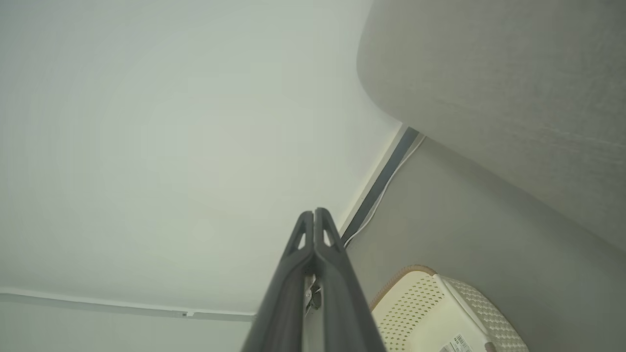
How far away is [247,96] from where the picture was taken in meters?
0.586

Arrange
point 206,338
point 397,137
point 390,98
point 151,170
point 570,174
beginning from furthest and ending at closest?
point 206,338, point 397,137, point 151,170, point 390,98, point 570,174

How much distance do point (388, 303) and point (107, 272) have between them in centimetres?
86.8

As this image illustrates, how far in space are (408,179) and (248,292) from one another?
745mm

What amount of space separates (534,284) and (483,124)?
367 millimetres

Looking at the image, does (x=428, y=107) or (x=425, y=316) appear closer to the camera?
(x=428, y=107)

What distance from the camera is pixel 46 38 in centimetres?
43.5

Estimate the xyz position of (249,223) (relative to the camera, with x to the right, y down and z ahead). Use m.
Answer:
(-0.206, 0.097, 0.793)

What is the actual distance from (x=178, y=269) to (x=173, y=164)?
40.3 centimetres

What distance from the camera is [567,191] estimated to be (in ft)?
0.509

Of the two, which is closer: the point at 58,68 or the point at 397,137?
the point at 58,68

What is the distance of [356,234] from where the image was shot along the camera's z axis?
2.953 feet

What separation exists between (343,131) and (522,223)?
460 millimetres

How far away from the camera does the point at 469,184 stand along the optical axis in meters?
0.541

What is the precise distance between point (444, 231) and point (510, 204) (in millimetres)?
152

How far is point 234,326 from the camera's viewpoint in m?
0.955

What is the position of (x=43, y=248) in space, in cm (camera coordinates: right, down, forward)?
(-78.4, 16.0, 66.9)

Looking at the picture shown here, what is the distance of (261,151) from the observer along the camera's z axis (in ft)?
2.195

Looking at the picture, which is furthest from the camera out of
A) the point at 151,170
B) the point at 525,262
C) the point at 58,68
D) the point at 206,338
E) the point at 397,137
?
the point at 206,338

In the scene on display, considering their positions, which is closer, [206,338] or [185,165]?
[185,165]

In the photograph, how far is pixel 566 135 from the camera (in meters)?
0.137

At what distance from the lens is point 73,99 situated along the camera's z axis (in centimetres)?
50.2

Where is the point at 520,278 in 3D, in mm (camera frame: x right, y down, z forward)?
(365, 148, 409)
